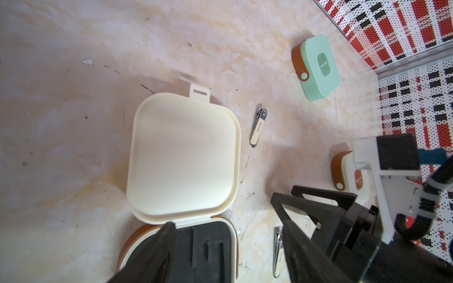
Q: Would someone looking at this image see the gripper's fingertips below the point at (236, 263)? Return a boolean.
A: false
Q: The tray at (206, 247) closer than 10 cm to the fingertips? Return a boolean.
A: true
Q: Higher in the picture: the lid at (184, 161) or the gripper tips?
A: the lid at (184, 161)
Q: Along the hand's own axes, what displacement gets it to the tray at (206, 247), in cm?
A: left: 2.2 cm, down: 7.1 cm, forward: 3.3 cm
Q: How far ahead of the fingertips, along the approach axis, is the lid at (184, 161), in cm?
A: 6.2 cm
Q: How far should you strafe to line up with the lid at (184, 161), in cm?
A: left: 4.2 cm
